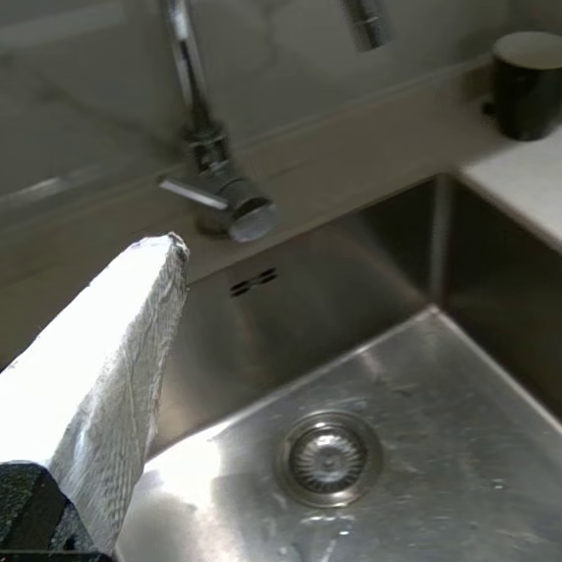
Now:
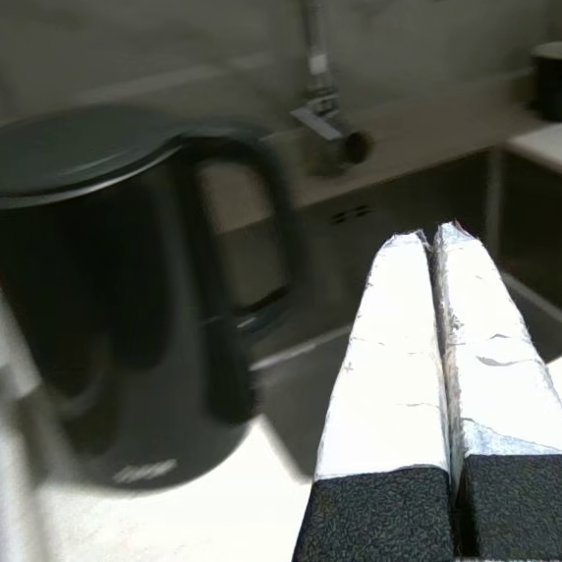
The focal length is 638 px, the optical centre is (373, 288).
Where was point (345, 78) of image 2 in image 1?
[240, 94]
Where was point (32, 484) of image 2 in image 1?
out of view
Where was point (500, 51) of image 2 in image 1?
[450, 38]
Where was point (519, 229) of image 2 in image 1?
[468, 275]
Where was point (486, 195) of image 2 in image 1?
[429, 231]
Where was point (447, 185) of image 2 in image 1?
[380, 229]
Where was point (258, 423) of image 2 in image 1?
out of view
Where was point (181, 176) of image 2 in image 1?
out of view
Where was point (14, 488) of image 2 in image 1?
out of view
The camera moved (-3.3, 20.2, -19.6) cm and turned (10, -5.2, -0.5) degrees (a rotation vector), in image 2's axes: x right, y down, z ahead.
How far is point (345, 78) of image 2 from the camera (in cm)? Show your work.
Same point in image 1: (240, 94)
Lens distortion: small
Without the rotation = (240, 94) rotated by (-10, 5.2, 0.5) degrees = (304, 212)
Shift in y = 212 - 78 = 134 px
Pixels from centre = 212 - 288 = -76 px
Depth = (focal length × move down - pixels from centre × move ahead) / shift = (638 × 20.2 - (-76) × (-19.6)) / 134 = (12887.6 - 1489.6) / 134 = 11398 / 134 = 85.1 cm
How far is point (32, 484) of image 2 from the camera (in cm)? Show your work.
Same point in image 1: out of view, so can't triangulate
Depth by eye ≈ 41.9 cm
